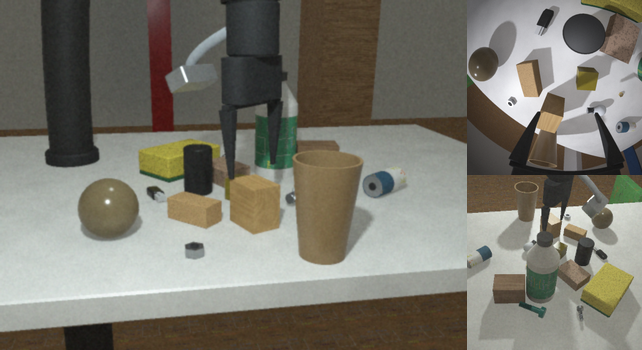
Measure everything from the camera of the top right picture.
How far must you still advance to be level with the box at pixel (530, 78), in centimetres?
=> 2.6 cm.
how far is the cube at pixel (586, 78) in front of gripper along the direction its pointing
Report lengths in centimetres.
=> 2.2 cm.
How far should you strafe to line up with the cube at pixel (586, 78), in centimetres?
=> Right: 2.8 cm.
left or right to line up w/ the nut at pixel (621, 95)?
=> Right.
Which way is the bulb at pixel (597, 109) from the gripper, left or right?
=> Right.
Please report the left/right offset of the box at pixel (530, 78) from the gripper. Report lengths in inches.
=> Left: 2.3 in.
